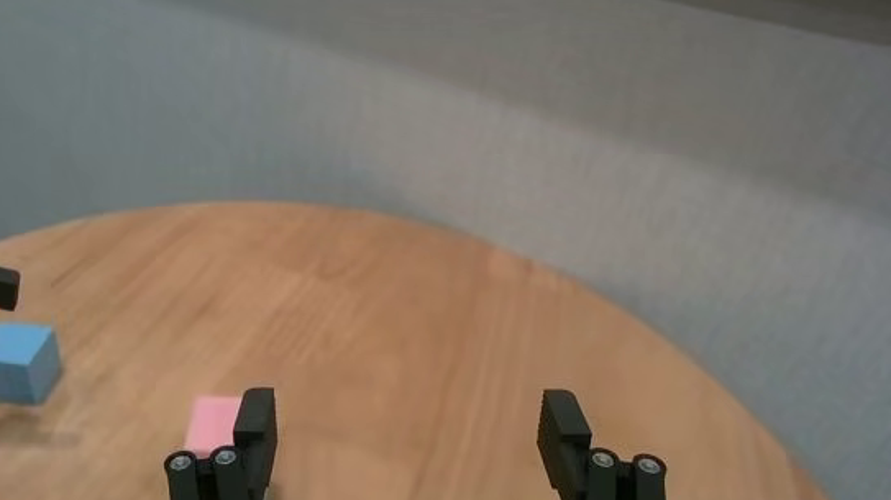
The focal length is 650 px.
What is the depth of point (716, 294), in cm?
44.6
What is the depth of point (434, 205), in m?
0.55
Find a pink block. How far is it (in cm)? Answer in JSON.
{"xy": [210, 428], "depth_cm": 26.7}
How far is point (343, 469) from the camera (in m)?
0.33
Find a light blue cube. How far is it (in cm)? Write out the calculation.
Location: (17, 359)
Opposite edges: (17, 323), (17, 404)
Size in the image = 404 - 323 = 81 px
True size: about 4.2 cm
Distance from the camera = focal length * true size / size in the image = 650 * 4.2 / 81 = 33.7 cm
